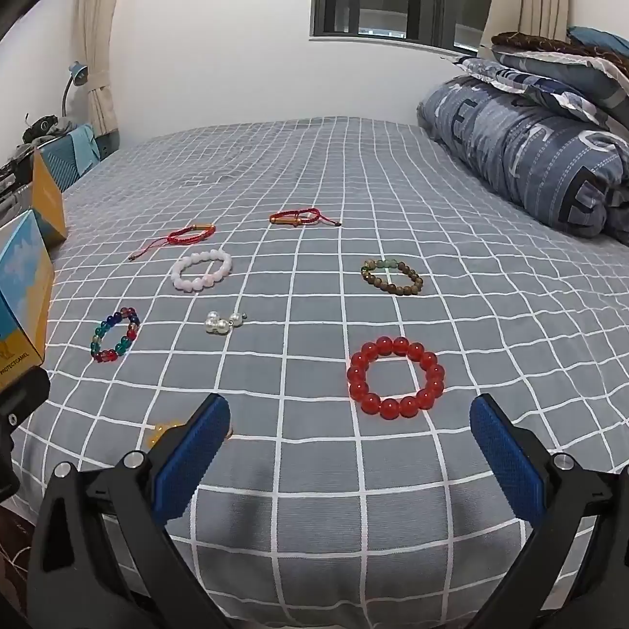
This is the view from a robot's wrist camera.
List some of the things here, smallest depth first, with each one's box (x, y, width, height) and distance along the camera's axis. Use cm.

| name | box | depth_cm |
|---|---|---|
| red bead bracelet | [347, 336, 98, 84] | 19.5 |
| pearl hair tie | [205, 311, 42, 24] | 23.6 |
| multicolored bead bracelet | [90, 307, 50, 55] | 24.2 |
| pearl hair tie | [170, 249, 62, 44] | 28.0 |
| brown bead bracelet | [360, 259, 63, 37] | 31.9 |
| red string bracelet | [128, 224, 88, 37] | 34.9 |
| red string bracelet | [270, 208, 72, 18] | 42.1 |

